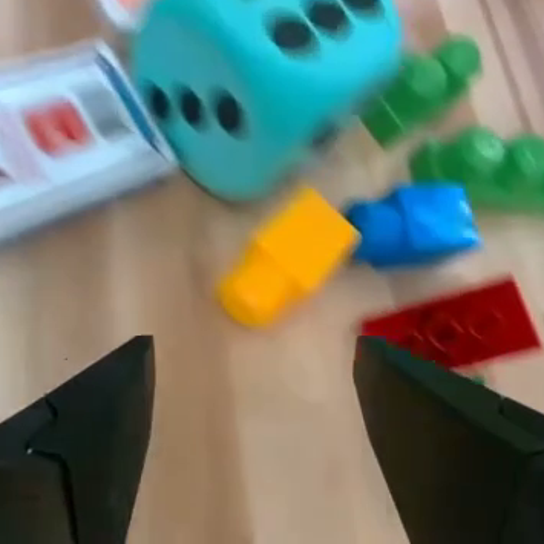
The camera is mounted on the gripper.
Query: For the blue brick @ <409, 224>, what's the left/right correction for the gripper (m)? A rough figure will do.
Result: About 0.07m to the right.
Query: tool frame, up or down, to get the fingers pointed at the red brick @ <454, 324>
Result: It's down.
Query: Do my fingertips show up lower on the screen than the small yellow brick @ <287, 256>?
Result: Yes.
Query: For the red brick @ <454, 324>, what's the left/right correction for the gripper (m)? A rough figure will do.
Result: About 0.09m to the right.
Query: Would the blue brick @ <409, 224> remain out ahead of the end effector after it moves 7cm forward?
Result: yes
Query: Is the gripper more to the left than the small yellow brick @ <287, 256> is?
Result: yes
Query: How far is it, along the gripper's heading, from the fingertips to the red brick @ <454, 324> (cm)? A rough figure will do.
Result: 9cm from the fingertips.
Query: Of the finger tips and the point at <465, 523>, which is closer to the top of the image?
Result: The finger tips are closer to the top edge than the point at <465, 523>.
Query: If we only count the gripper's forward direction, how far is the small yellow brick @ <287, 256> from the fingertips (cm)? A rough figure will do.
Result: About 9cm, forward only.
